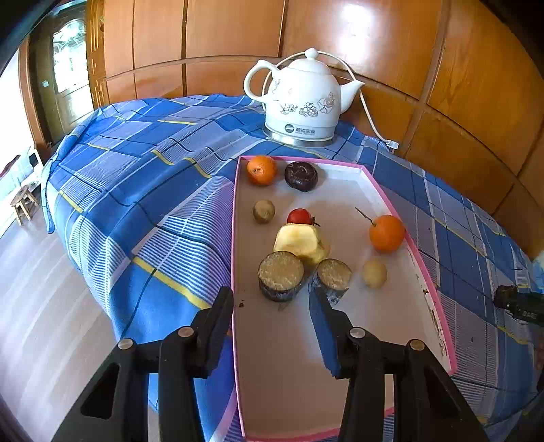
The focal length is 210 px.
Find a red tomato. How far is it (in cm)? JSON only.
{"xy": [300, 216], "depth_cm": 20.8}
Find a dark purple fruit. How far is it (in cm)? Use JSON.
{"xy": [301, 176], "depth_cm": 25.6}
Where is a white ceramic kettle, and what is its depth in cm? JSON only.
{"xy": [303, 102], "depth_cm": 30.5}
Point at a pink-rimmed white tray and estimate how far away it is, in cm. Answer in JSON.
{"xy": [289, 362], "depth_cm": 13.8}
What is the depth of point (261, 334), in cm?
15.2
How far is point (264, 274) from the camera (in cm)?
15.8
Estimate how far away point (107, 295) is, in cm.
15.5
